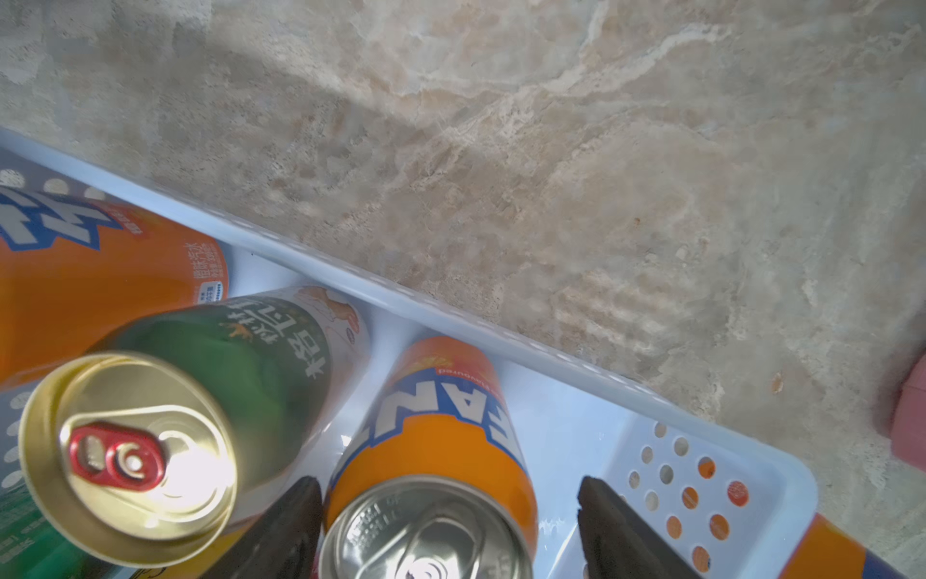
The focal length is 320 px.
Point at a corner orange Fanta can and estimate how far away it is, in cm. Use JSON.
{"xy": [429, 501], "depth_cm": 7.9}
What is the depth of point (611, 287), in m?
0.185
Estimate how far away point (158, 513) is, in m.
0.086
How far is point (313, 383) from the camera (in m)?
0.112
